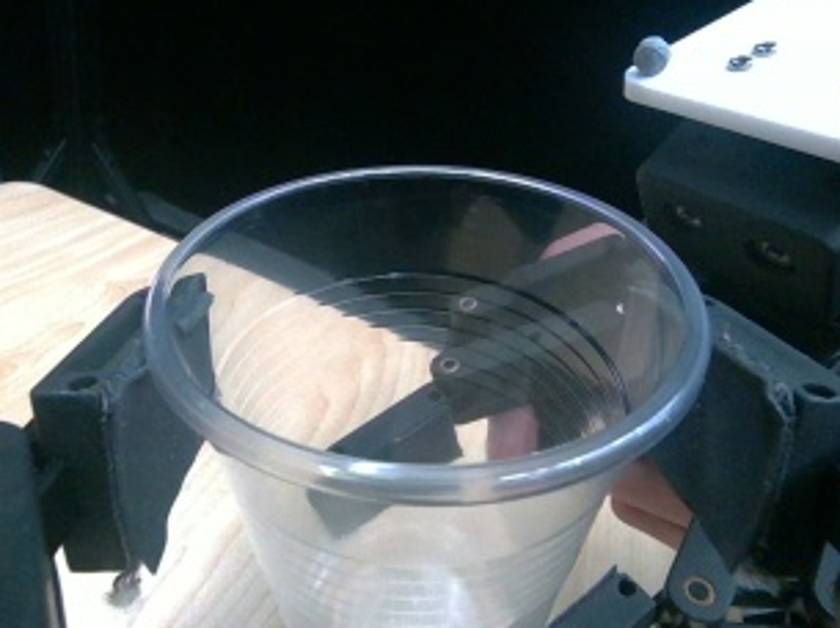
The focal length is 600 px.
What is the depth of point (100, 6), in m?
1.254
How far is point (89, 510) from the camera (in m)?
0.074
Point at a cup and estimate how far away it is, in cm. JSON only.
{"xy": [428, 326], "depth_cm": 14.1}
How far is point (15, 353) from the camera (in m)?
0.349
